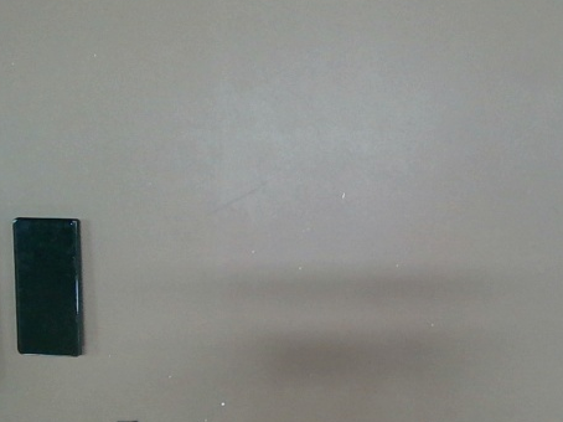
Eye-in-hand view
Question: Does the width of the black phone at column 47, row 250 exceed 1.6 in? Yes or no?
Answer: yes

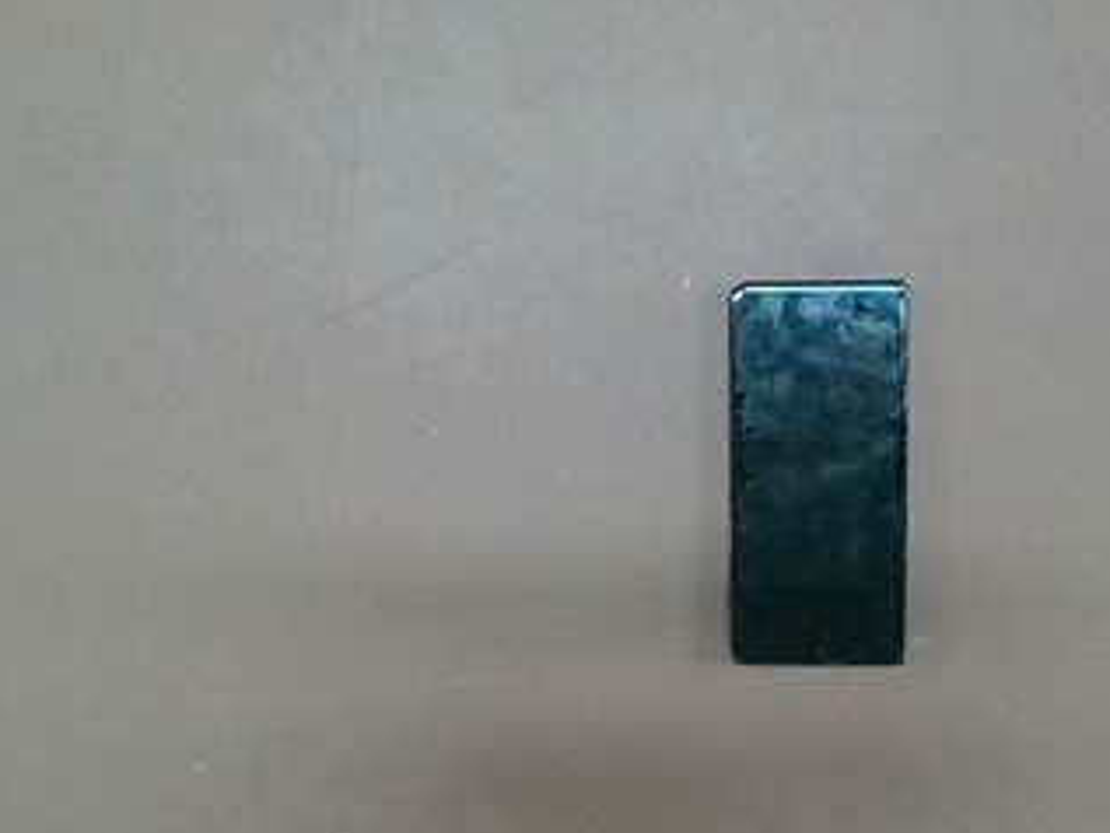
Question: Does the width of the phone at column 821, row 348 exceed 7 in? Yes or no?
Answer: no

